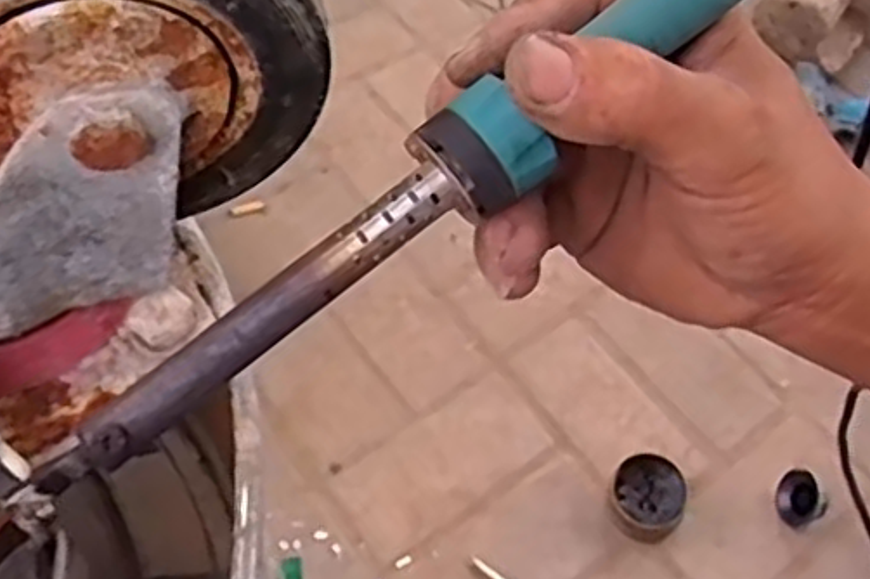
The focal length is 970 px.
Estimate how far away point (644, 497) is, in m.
0.822
